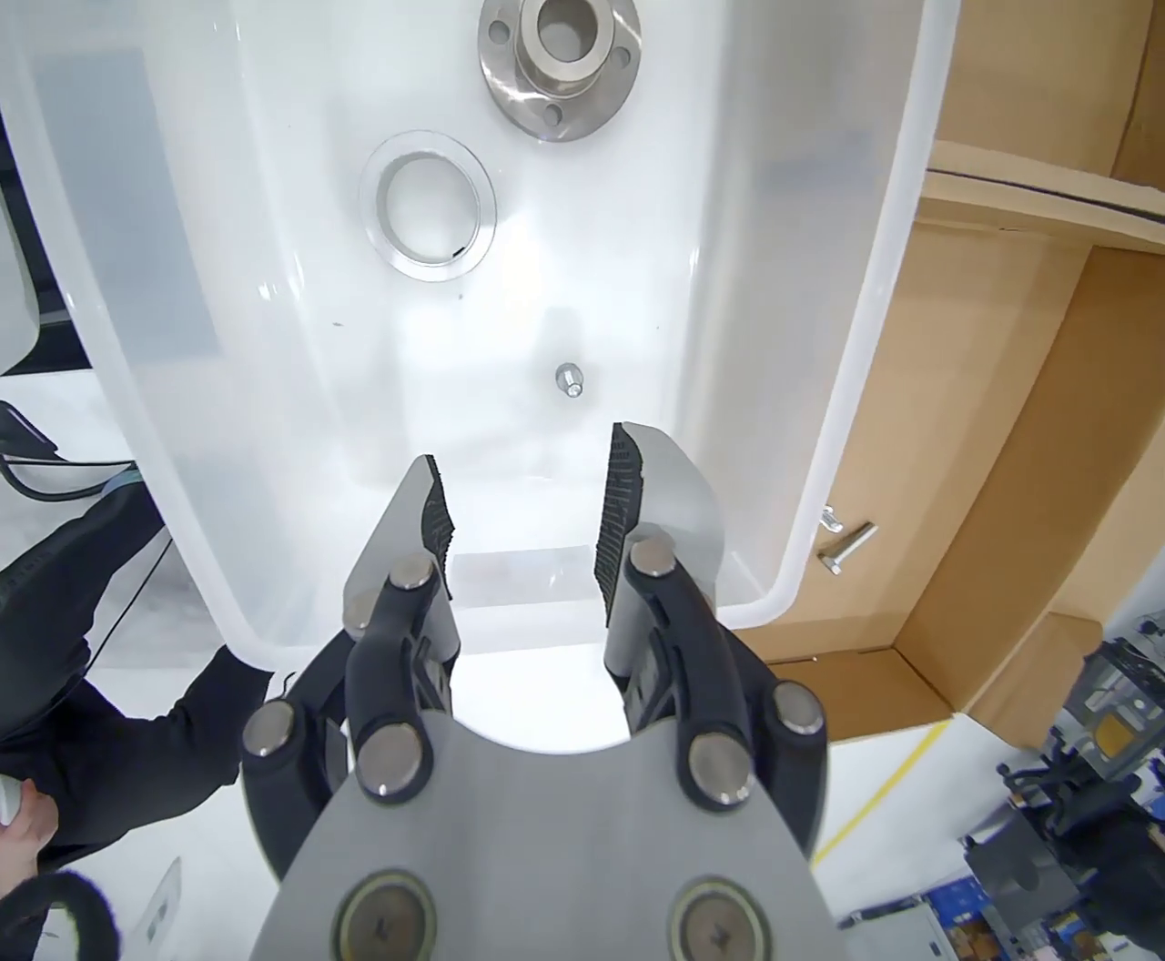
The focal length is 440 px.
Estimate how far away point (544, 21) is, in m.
0.13
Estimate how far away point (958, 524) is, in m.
0.28
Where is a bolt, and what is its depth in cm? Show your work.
Location: (847, 545)
Edge pixels: (825, 566), (872, 523)
Size in pixels = √((872 - 825)² + (566 - 523)²) = 64 px
Real size ≈ 4.1 cm
Distance from the camera = focal length × real size / size in pixels = 440 × 4.1 / 64 = 28.2 cm
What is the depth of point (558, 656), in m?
0.31
